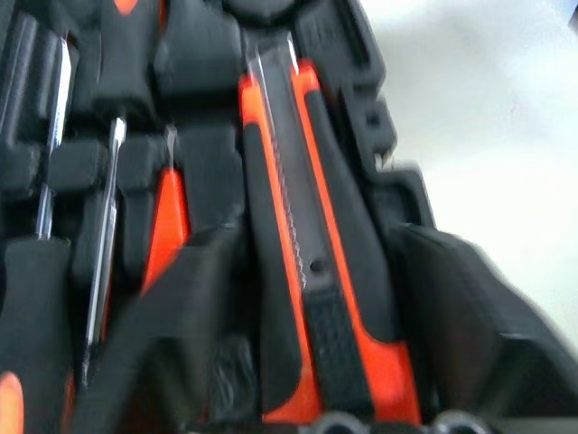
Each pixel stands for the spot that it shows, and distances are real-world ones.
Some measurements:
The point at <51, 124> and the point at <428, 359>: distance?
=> approx. 140 mm
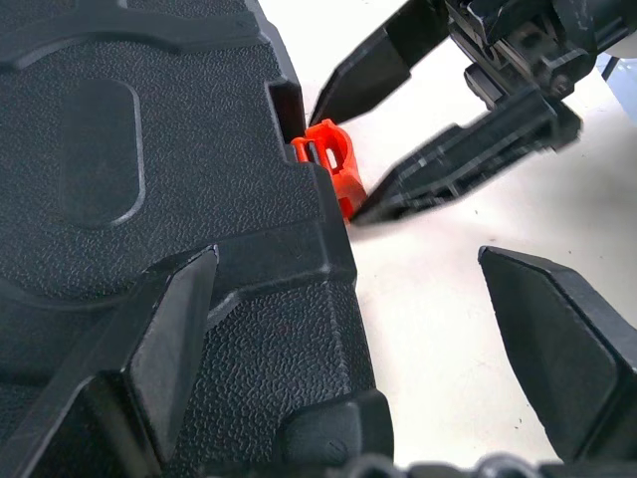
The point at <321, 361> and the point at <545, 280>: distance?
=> approx. 53 mm
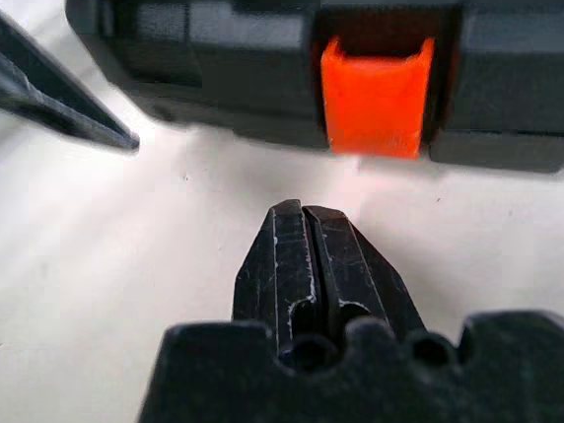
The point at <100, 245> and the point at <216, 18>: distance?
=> approx. 96 mm
